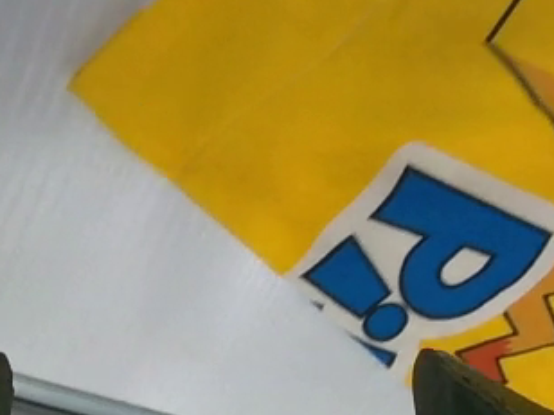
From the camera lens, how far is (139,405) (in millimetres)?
264

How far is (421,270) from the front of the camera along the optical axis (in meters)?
0.262

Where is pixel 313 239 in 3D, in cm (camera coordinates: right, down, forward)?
(1.2, 1.2, 24.8)

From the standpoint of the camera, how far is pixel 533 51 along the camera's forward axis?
23.4cm

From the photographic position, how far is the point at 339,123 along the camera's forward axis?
0.231 meters

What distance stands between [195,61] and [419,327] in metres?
0.133

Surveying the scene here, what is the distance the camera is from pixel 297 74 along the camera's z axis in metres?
0.221

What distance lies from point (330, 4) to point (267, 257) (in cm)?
8.5

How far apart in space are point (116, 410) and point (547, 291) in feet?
0.565

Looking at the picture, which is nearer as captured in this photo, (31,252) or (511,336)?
(31,252)

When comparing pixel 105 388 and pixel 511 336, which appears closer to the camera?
pixel 105 388

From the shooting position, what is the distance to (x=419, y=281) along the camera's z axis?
0.263m

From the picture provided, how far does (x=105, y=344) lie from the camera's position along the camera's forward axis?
24.9 cm

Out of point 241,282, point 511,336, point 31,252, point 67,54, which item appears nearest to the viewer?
point 67,54

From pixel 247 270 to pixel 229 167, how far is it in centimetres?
4.0

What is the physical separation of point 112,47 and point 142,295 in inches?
3.38

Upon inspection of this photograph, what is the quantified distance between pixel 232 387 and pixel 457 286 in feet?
0.305

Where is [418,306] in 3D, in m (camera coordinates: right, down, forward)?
(0.052, 0.038, 0.268)

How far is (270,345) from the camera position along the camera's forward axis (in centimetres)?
26.4

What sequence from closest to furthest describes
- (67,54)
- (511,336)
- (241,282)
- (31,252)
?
(67,54) → (31,252) → (241,282) → (511,336)

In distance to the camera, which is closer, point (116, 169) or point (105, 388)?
point (116, 169)

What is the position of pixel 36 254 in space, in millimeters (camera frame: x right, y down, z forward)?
(-81, 16, 229)

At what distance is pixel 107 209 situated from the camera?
0.749ft
